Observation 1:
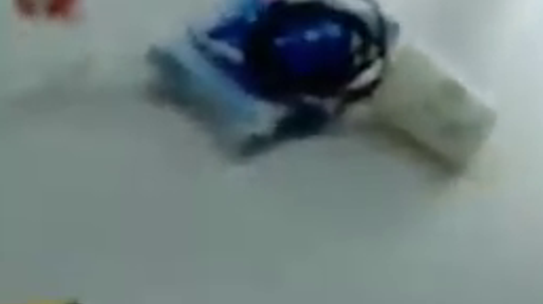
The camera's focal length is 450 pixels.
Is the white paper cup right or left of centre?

right

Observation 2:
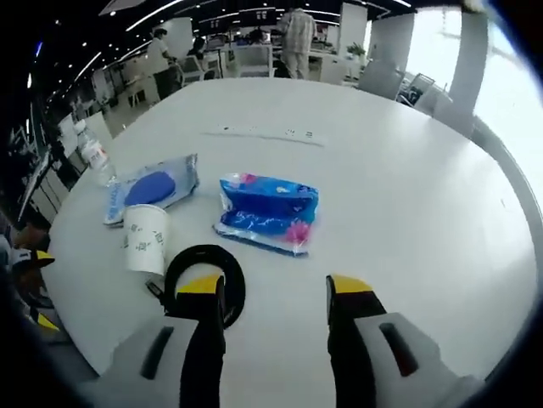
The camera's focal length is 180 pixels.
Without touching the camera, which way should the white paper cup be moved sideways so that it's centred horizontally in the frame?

right

